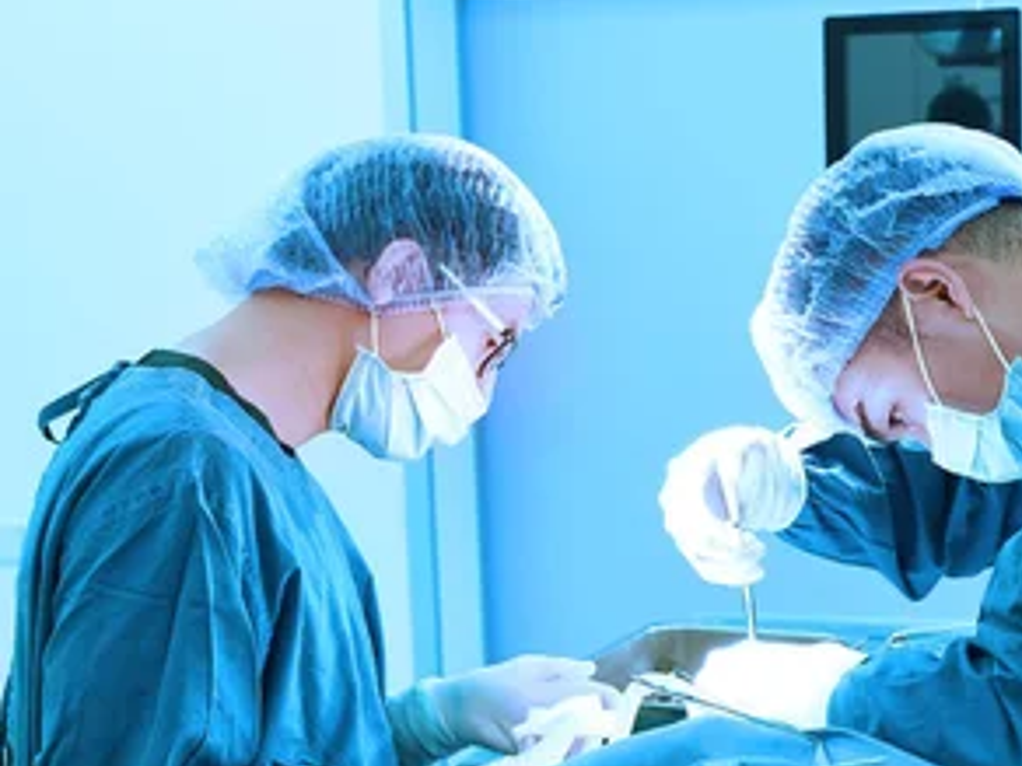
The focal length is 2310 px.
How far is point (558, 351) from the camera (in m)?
2.43
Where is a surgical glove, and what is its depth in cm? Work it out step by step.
Pixel: (481, 708)
Edges: (393, 736), (593, 669)
Size in pixels = sqrt((593 - 393)^2 + (736 - 669)^2) = 211 px
Actual size: about 16.6 cm
Depth = focal length * actual size / size in pixels = 2310 * 16.6 / 211 = 181.7 cm
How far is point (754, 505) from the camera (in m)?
1.94
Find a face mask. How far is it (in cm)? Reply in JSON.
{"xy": [999, 428], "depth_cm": 162.7}
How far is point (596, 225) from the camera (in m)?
2.40
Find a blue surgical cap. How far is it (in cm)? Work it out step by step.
Pixel: (390, 211)
Edges: (201, 253), (551, 225)
Size in pixels = sqrt((551 - 201)^2 + (253 - 225)^2) = 351 px
Actual size: about 25.8 cm
Depth = focal length * actual size / size in pixels = 2310 * 25.8 / 351 = 169.8 cm
